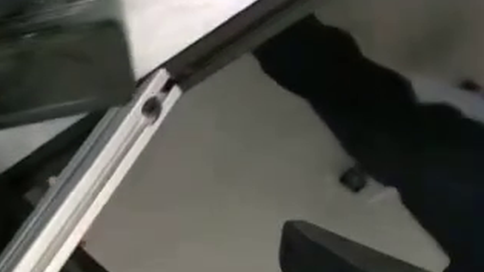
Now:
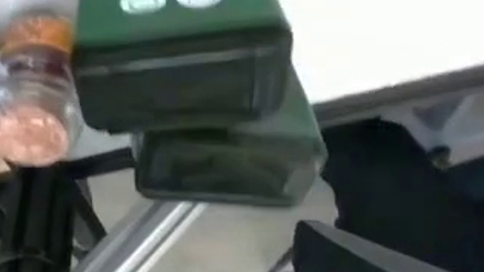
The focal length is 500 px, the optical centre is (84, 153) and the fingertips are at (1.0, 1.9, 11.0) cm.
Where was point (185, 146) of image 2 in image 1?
out of view
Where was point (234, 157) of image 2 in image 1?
[40, 58]
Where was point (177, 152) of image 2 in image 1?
out of view
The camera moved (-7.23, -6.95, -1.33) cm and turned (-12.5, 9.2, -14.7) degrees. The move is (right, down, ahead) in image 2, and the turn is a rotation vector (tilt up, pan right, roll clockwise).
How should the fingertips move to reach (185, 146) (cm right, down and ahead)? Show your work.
Same point in image 1: out of view, so can't triangulate
Estimated depth: about 15.4 cm
Right of the camera = (x - centre x) * depth / focal length = (185 - 84) * 15.4 / 500 = 3.1 cm
Down from the camera = (y - centre y) * depth / focal length = (146 - 153) * 15.4 / 500 = -0.2 cm
Offset = (right, down, depth) - fingertips = (3.1, -0.2, 15.4) - (1.0, 1.9, 11.0) = (2.1, -2.1, 4.4) cm
Between the fingers? no
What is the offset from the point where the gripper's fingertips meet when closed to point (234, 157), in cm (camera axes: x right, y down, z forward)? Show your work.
Same point in image 1: (40, 58)
Lens distortion: small
Without the rotation = (40, 58) rotated by (12.5, -9.2, 14.7) degrees = (-5, -85)
Disparity in y = -85 - 157 = -242 px
Pixels from centre = -85 - 153 = -238 px
Depth = (focal length * move down - pixels from centre * move ahead) / disparity = (500 * (-6.95) - (-238) * (-1.33)) / (-242) = (-3475 - 316.54) / (-242) = -3791.54 / (-242) = 15.7 cm
Right of the camera = (x - centre x) * depth / focal length = (234 - 84) * 15.7 / 500 = 4.7 cm
Down from the camera = (y - centre y) * depth / focal length = (157 - 153) * 15.7 / 500 = 0.1 cm
Offset = (right, down, depth) - fingertips = (4.7, 0.1, 15.7) - (1.0, 1.9, 11.0) = (3.7, -1.8, 4.7) cm
Between the fingers? no
